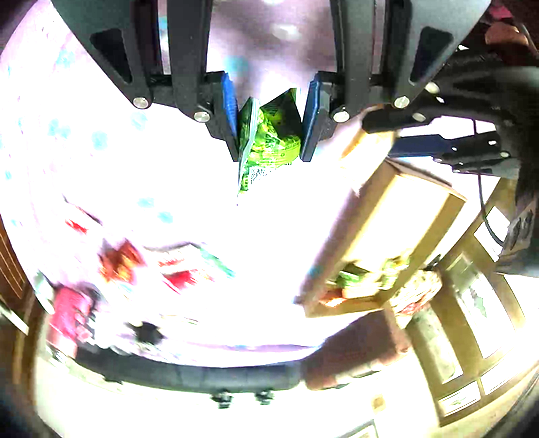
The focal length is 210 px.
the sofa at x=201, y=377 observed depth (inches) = 37.8
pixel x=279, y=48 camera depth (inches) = 4.9
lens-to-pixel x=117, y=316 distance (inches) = 12.9
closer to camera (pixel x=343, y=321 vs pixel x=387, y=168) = pixel x=387, y=168
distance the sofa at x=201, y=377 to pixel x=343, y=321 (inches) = 44.0
